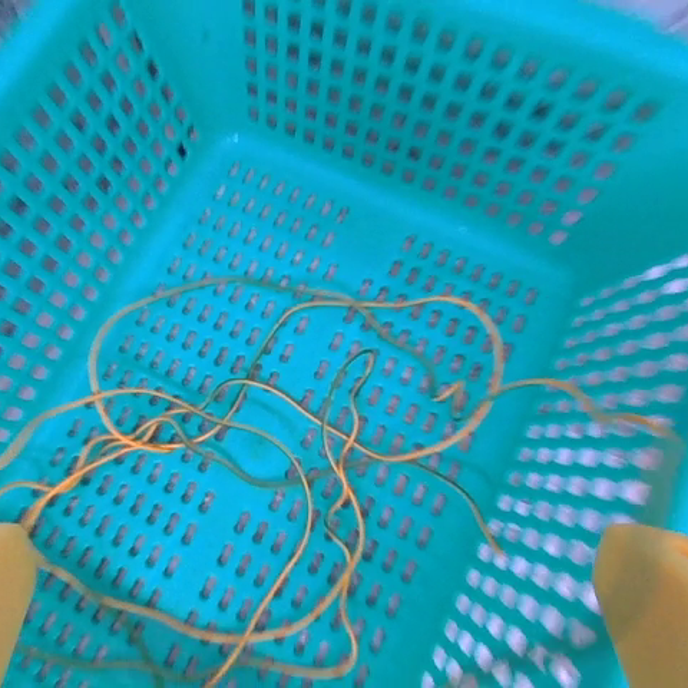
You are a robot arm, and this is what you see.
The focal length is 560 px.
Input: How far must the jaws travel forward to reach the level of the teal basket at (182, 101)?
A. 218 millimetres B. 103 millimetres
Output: A
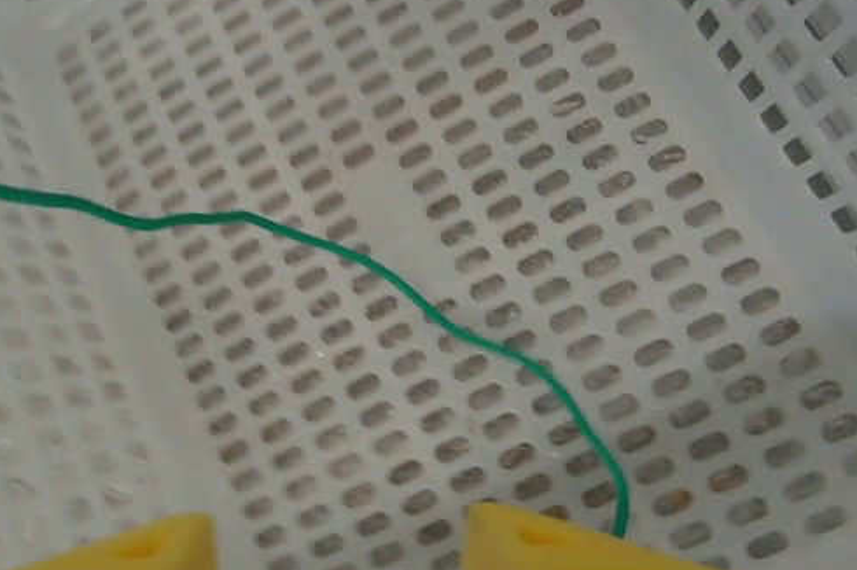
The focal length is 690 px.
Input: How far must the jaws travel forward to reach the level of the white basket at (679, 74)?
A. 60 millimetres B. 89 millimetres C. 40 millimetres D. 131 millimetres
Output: D
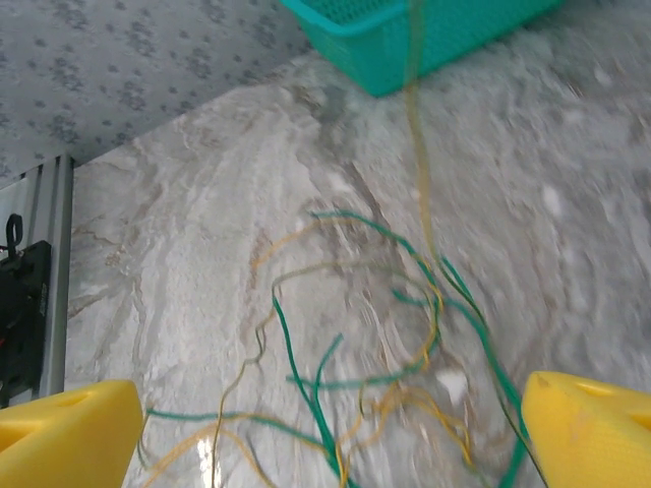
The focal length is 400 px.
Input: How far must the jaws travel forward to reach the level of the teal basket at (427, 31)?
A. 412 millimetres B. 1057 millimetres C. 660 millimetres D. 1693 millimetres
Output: A
